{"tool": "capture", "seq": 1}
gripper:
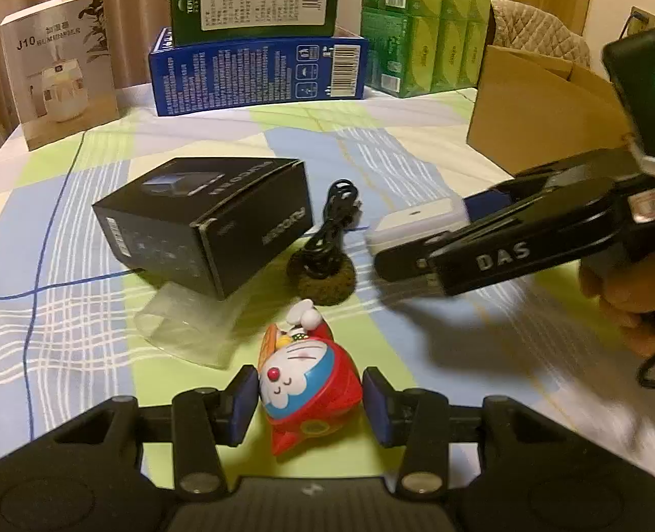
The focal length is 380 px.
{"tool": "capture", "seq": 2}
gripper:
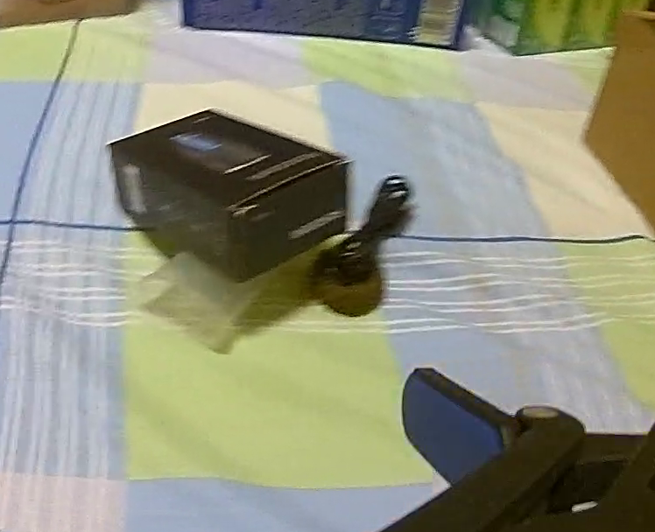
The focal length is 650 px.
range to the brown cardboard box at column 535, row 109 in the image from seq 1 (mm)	317
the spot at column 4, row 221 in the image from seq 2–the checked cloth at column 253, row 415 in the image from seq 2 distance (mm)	201
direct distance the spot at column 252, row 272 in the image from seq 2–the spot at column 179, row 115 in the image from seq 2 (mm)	207
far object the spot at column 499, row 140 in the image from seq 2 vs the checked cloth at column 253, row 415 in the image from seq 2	spot at column 499, row 140 in the image from seq 2
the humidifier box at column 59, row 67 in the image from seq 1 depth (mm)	322
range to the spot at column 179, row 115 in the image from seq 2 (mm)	476
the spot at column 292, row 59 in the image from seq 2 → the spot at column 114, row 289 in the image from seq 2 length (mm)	301
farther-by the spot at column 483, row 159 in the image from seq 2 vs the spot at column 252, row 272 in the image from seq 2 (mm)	175
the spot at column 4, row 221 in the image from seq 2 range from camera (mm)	371
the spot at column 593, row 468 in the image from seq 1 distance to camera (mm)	53
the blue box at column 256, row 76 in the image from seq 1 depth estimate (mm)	428
